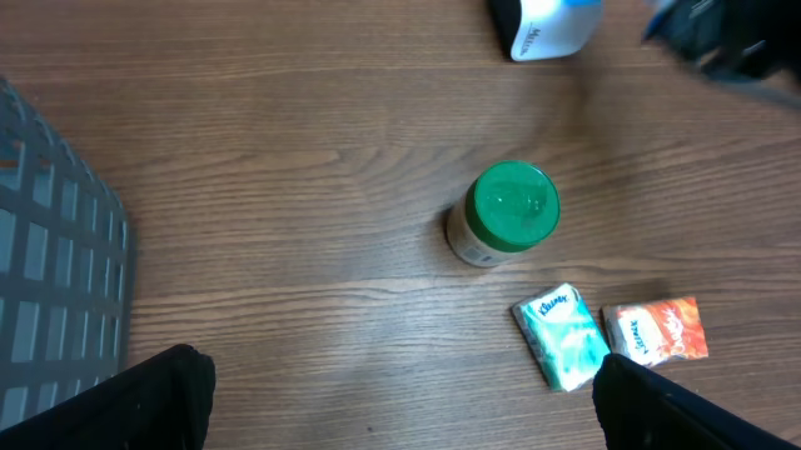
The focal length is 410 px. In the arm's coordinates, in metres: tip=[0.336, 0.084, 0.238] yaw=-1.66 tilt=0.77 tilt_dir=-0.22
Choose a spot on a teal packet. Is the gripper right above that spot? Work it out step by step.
Teal packet: at (563, 335)
Going straight down, the gripper lands at: (360, 358)
Offset right in the image ≈ 0.160 m
Offset up in the image ≈ 0.018 m
Image right, in the arm's axes = (cos(yaw), sin(yaw)) = (cos(-1.66), sin(-1.66)) = (-0.089, -0.996)
Image up, in the arm's axes = (-sin(yaw), cos(yaw)) = (0.996, -0.089)
Move = offset right × image right + offset up × image up = 0.160 × (-0.089, -0.996) + 0.018 × (0.996, -0.089) = (0.004, -0.161) m
Goal = tip + move = (0.336, 0.084) + (0.004, -0.161) = (0.340, -0.077) m
Length of the move = √(0.004² + (-0.161)²) = 0.161 m
Lined up (within 0.02 m)? 0.161 ≥ 0.02, so no
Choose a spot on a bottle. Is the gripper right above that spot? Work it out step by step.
Bottle: at (546, 26)
Going straight down, the gripper lands at: (360, 358)
Offset right in the image ≈ 0.166 m
Offset up in the image ≈ 0.307 m
Image right, in the arm's axes = (cos(yaw), sin(yaw)) = (cos(-1.66), sin(-1.66)) = (-0.089, -0.996)
Image up, in the arm's axes = (-sin(yaw), cos(yaw)) = (0.996, -0.089)
Move = offset right × image right + offset up × image up = 0.166 × (-0.089, -0.996) + 0.307 × (0.996, -0.089) = (0.291, -0.193) m
Goal = tip + move = (0.336, 0.084) + (0.291, -0.193) = (0.627, -0.109) m
Length of the move = √(0.291² + (-0.193)²) = 0.349 m
Lined up (within 0.02 m)? 0.349 ≥ 0.02, so no
